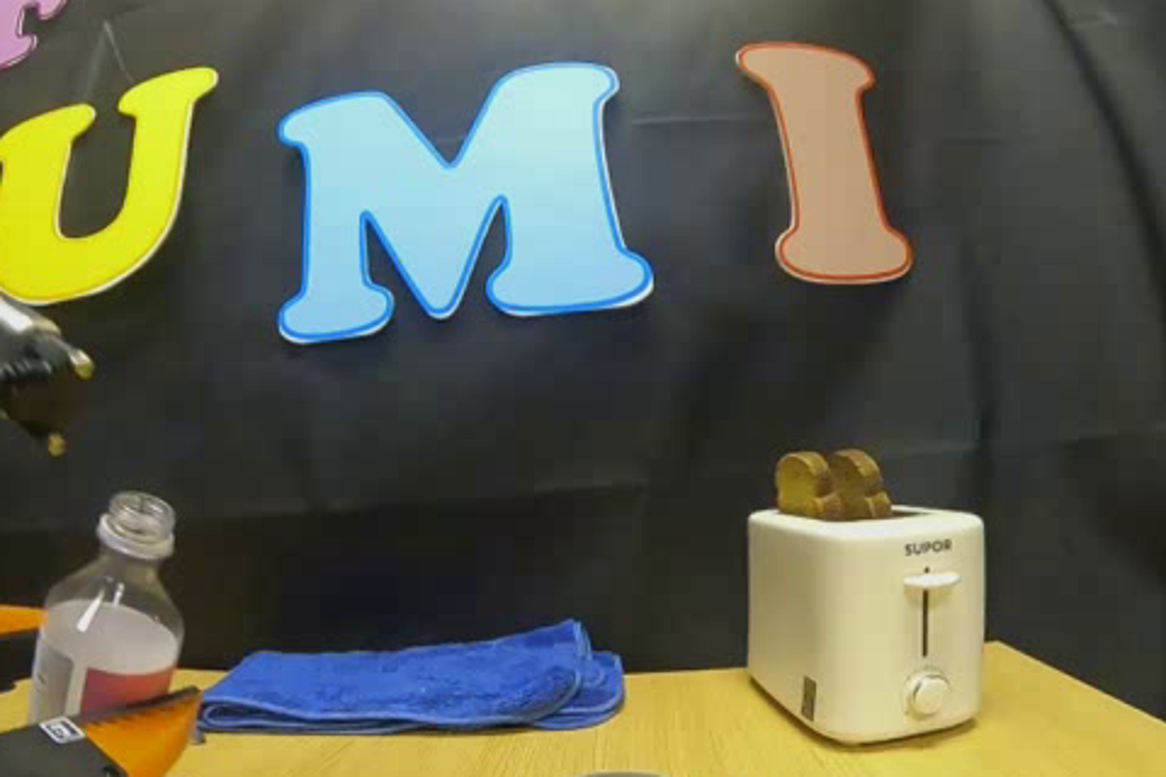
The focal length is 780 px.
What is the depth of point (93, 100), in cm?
73.9
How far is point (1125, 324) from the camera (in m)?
0.556
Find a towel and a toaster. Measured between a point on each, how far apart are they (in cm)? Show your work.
Towel: at (525, 681), depth ≈ 57.1 cm
Toaster: at (858, 583), depth ≈ 42.9 cm
Difference across the image ≈ 21.7 cm
Depth difference = 57.1 − 42.9 = 14.2 cm
Straight-line distance = √(difference across the image² + depth difference²) = √(21.7² + 14.2²) = 25.9 cm
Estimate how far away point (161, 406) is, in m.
0.723
